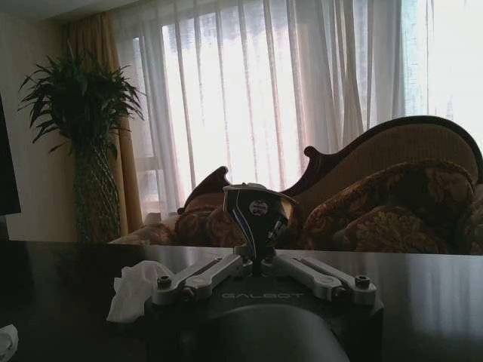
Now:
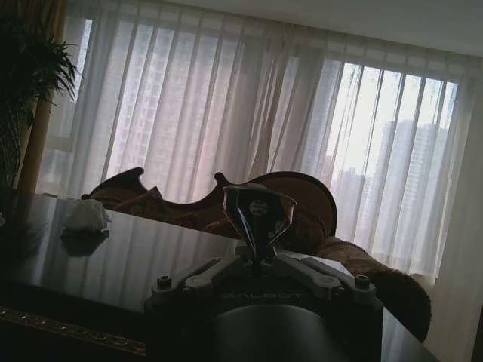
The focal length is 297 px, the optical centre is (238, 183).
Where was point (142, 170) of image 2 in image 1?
[225, 168]
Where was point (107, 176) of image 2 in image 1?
[196, 183]
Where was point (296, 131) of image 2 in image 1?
[387, 67]
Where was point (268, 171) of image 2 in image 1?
[365, 128]
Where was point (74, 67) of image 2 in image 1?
[135, 88]
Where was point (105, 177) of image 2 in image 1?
[195, 184]
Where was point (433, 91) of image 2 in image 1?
out of view
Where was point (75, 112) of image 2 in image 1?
[151, 131]
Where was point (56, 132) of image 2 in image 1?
[142, 154]
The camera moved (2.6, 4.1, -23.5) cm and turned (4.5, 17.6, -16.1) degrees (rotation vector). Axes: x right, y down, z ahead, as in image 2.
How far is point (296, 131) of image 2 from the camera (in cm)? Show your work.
Match in image 1: (387, 67)
Lens distortion: small
With the camera's turn undone = (387, 67) rotated by (-4.5, -17.6, 16.1) degrees = (304, 132)
Shift in x = 304 - 296 = 8 px, too small to triangulate
Depth by eye ≈ 253.0 cm
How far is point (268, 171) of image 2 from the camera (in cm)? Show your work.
Match in image 1: (365, 128)
Lens distortion: small
With the camera's turn undone = (365, 128) rotated by (-4.5, -17.6, 16.1) degrees = (273, 177)
Shift in y = 177 - 171 = 6 px, too small to triangulate
Depth by eye ≈ 249.7 cm
